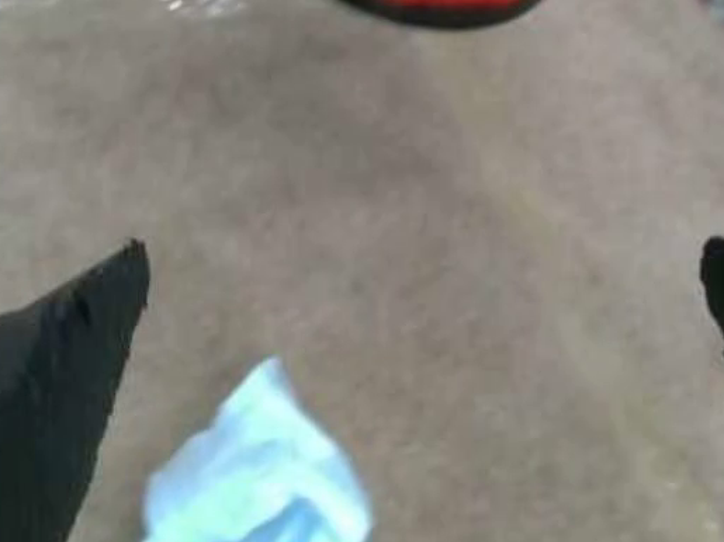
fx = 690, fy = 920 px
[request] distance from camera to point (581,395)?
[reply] It's about 43.2 cm away.
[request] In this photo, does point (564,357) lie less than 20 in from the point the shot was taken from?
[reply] Yes
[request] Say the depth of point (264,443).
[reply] That's 29.6 cm.
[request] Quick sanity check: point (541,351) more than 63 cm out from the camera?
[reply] No
